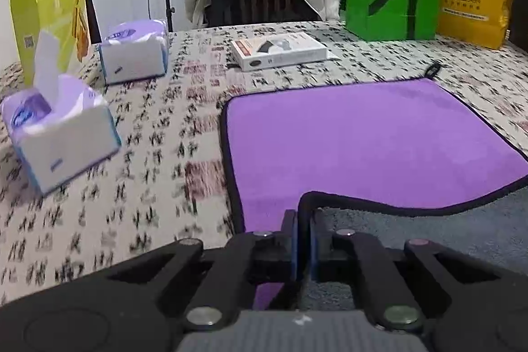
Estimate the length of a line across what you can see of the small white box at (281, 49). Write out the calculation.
Actual span: about 13.7 cm
Edges: (235, 56), (323, 44)
Span in pixels = sqrt((323 - 235)^2 + (56 - 44)^2) = 89 px
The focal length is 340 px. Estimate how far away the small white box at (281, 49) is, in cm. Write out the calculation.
Distance from the camera = focal length * actual span / span in pixels = 340 * 13.7 / 89 = 52.3 cm
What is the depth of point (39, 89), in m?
0.25
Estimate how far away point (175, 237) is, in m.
0.22
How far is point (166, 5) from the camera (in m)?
1.55
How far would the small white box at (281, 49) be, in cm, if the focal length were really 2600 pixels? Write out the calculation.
Distance from the camera = focal length * actual span / span in pixels = 2600 * 13.7 / 89 = 400.2 cm
